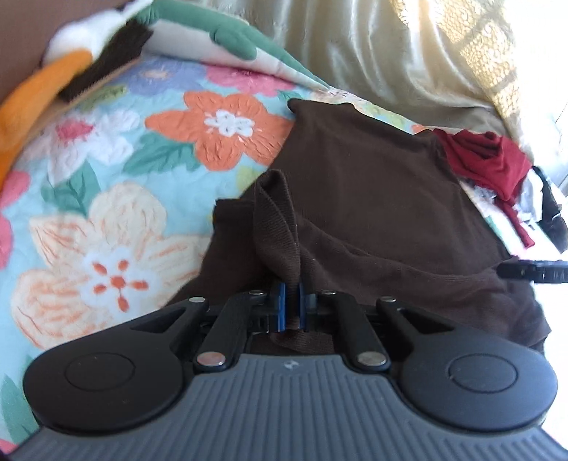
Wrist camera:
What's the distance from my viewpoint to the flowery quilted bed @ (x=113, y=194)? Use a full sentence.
Measured from the camera, the flowery quilted bed @ (x=113, y=194) is 195 mm away.

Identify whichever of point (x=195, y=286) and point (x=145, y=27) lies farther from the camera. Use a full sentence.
Of point (x=195, y=286) and point (x=145, y=27), the one sitting further away is point (x=145, y=27).

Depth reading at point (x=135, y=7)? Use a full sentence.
The depth of point (x=135, y=7) is 255 mm.

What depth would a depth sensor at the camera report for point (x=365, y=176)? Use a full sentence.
In this image, the depth of point (x=365, y=176) is roughly 305 mm.

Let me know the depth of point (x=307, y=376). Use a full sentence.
The image puts point (x=307, y=376) at a depth of 56 mm.

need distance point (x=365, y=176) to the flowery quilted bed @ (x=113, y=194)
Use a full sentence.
From point (x=365, y=176) to the flowery quilted bed @ (x=113, y=194) it is 262 mm.

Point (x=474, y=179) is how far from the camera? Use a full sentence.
The distance between the lens and point (x=474, y=179) is 435 mm.

